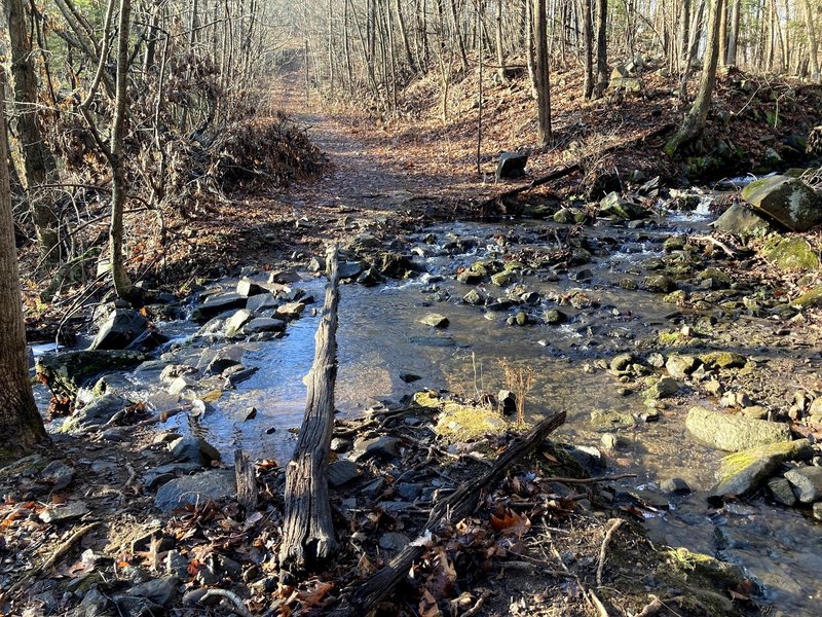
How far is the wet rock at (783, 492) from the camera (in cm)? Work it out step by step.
Edge pixels: (773, 477), (791, 507)
Physical size ≈ 27.3 cm
Apparent size = sqrt((791 - 773)^2 + (507 - 477)^2) = 35 px
Focal length ≈ 560 px
Depth = focal length * physical size / apparent size = 560 * 27.3 / 35 = 436.8 cm
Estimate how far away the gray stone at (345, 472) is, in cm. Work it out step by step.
Edge pixels: (327, 473), (360, 473)
Physical size ≈ 24.4 cm
Apparent size = 360 - 327 = 33 px
Depth = focal length * physical size / apparent size = 560 * 24.4 / 33 = 414.1 cm
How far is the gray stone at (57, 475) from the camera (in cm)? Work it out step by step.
Edge pixels: (51, 488), (72, 467)
Physical size ≈ 21.7 cm
Apparent size = sqrt((72 - 51)^2 + (488 - 467)^2) = 30 px
Depth = focal length * physical size / apparent size = 560 * 21.7 / 30 = 405.1 cm
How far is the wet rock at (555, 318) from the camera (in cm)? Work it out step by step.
Edge pixels: (542, 317), (567, 317)
Physical size ≈ 37.5 cm
Apparent size = 567 - 542 = 25 px
Depth = focal length * physical size / apparent size = 560 * 37.5 / 25 = 840.0 cm
